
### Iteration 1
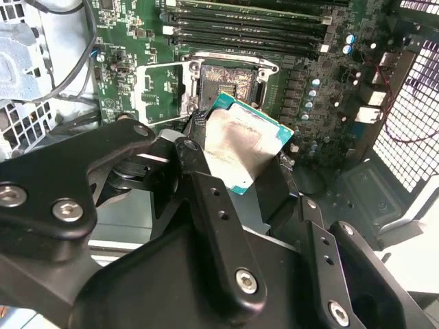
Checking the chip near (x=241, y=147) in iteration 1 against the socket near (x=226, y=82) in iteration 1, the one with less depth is the chip.
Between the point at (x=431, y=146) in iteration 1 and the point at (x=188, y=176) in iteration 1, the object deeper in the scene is the point at (x=431, y=146) in iteration 1.

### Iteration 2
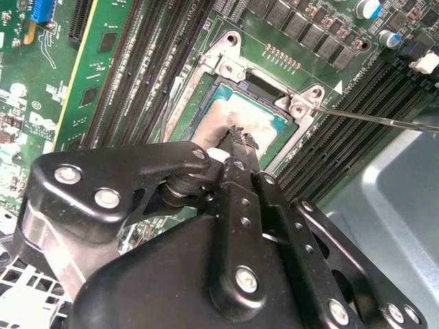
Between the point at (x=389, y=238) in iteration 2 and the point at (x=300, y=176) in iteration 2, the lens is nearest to the point at (x=389, y=238) in iteration 2.
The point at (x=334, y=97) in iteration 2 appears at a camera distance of 0.156 m.
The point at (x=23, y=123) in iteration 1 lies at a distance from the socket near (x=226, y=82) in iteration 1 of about 0.215 m.
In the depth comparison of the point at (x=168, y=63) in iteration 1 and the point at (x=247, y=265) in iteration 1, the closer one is the point at (x=247, y=265) in iteration 1.
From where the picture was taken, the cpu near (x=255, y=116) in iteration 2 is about 0.155 m away.
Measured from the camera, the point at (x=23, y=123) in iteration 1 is 0.278 m away.
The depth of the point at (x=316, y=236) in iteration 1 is 0.093 m.
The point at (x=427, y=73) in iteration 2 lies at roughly 0.133 m from the camera.
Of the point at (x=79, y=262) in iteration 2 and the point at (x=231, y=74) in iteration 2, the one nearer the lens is the point at (x=79, y=262) in iteration 2.
